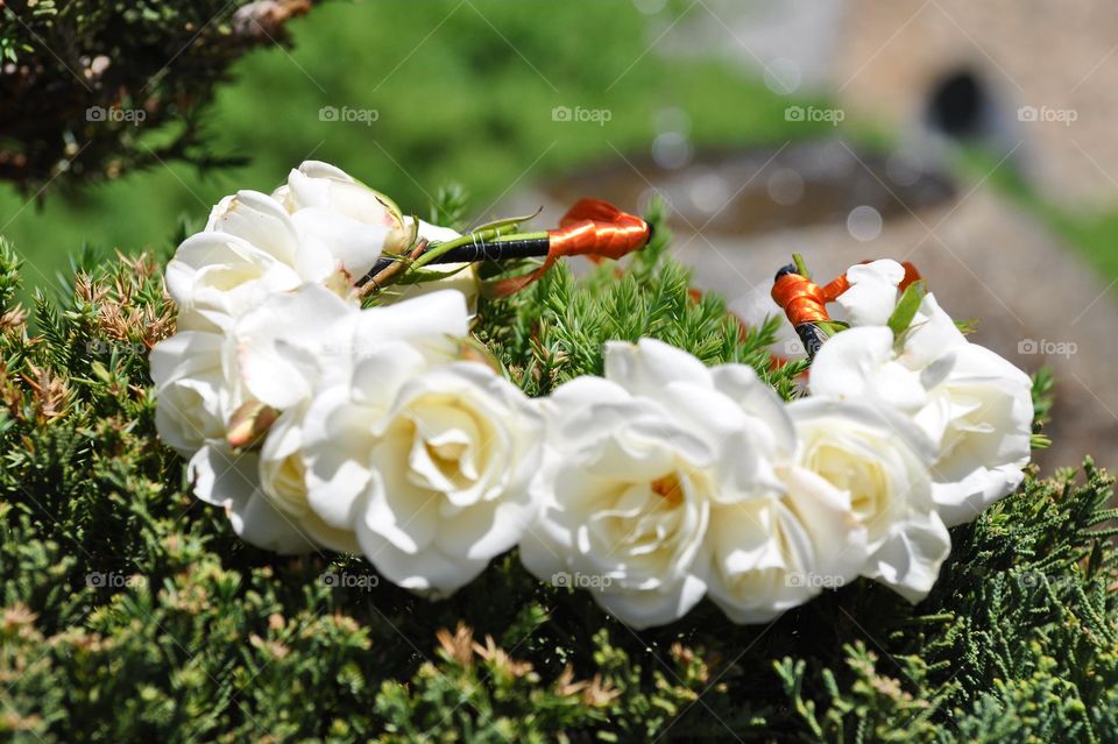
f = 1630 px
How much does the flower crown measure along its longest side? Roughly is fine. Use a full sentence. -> The actual length of the flower crown is close to 18 cm.
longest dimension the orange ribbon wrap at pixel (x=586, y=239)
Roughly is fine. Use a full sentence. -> Along its longest axis, the orange ribbon wrap at pixel (x=586, y=239) measures 4 cm.
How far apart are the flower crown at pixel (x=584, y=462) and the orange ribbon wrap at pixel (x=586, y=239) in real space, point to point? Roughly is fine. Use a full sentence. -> The flower crown at pixel (x=584, y=462) and the orange ribbon wrap at pixel (x=586, y=239) sit about 10 cm from each other.
